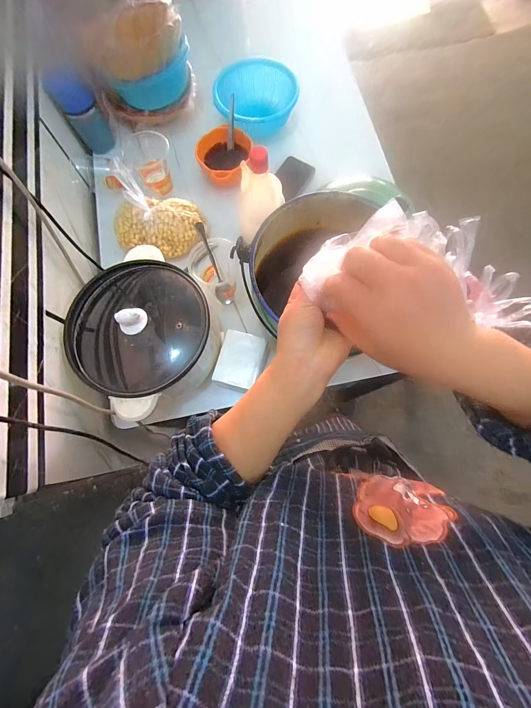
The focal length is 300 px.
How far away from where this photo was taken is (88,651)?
14.8 centimetres

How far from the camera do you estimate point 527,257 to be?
1528 mm

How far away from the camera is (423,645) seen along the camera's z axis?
132mm

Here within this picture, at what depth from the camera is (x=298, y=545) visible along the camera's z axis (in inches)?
7.74

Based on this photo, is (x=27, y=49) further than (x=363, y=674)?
Yes

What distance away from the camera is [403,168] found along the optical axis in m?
1.902

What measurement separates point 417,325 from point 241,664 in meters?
0.213

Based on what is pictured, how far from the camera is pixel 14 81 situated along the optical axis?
0.511 metres

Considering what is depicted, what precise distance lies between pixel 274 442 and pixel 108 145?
2.845 feet

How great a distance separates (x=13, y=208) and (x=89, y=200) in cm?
30.7

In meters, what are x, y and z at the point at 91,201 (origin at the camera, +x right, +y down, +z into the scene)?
(-0.423, -0.372, 0.729)

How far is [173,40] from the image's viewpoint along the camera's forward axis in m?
0.617

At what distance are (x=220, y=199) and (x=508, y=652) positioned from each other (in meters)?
0.799

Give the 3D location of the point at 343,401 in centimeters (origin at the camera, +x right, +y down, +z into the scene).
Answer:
(33.7, 20.4, 128.7)

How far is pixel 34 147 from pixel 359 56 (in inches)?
87.45

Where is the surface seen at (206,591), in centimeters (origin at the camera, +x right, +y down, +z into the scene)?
(-3.2, 12.9, 16.3)

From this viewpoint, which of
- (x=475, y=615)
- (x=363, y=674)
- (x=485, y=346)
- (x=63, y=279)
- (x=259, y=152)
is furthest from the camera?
(x=63, y=279)

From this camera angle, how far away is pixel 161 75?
2.076 feet

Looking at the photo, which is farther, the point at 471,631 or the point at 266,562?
the point at 266,562

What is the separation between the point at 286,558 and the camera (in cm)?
18.3

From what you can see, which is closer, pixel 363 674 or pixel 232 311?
pixel 363 674

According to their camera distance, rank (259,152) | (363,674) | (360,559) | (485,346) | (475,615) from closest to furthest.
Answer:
(363,674)
(475,615)
(360,559)
(485,346)
(259,152)

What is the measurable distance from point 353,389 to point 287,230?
2.960 ft
